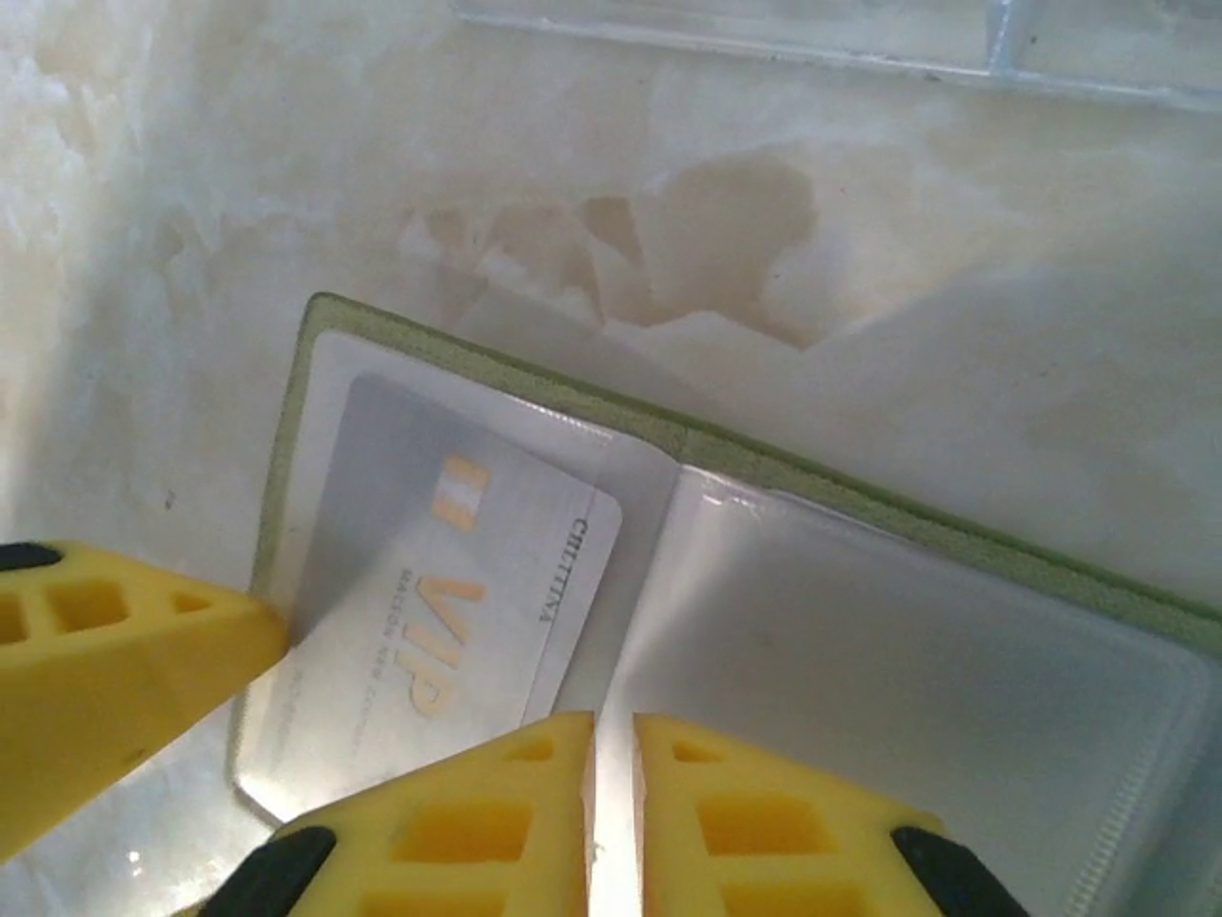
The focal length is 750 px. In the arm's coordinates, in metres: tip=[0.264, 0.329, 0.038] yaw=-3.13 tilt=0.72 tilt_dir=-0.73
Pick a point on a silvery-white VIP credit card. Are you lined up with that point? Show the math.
Silvery-white VIP credit card: pixel (455, 545)
Going straight down, the gripper lands at: (690, 707)
Gap right in the picture ≈ -0.039 m
Gap up in the picture ≈ 0.022 m
Picture right, in the arm's axes = (cos(yaw), sin(yaw)) = (cos(-3.13), sin(-3.13)) = (-1.000, -0.012)
Picture up, in the arm's axes = (-sin(yaw), cos(yaw)) = (0.012, -1.000)
Move = gap right * picture right + gap up * picture up = -0.039 * (-1.000, -0.012) + 0.022 * (0.012, -1.000) = (0.039, -0.022) m
Target = tip + move = (0.264, 0.329) + (0.039, -0.022) = (0.303, 0.307) m
Distance to move = sqrt(0.039^2 + (-0.022)^2) = 0.045 m
Lined up (within 0.02 m)? 0.045 >= 0.02, so no
